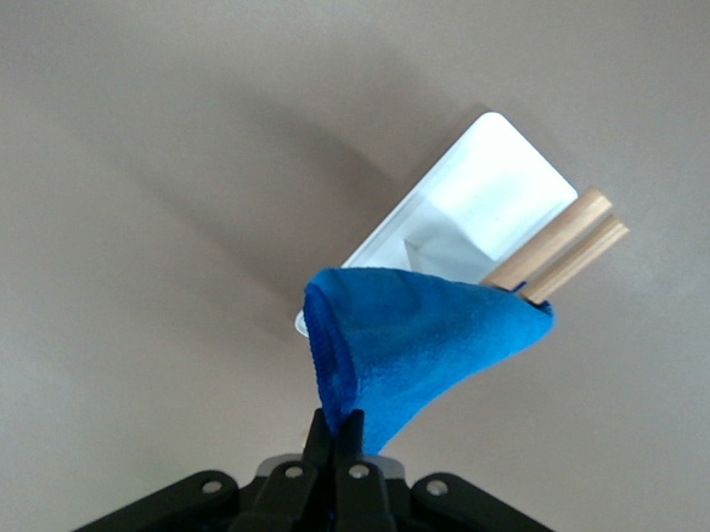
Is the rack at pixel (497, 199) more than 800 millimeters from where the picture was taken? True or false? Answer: False.
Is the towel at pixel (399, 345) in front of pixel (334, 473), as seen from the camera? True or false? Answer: False.
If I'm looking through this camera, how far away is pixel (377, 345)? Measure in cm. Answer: About 15.8 centimeters.
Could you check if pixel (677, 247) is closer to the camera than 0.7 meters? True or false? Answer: True.
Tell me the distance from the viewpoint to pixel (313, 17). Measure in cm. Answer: About 31.8 centimeters.
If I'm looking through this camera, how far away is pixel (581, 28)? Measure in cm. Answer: About 32.5 centimeters.
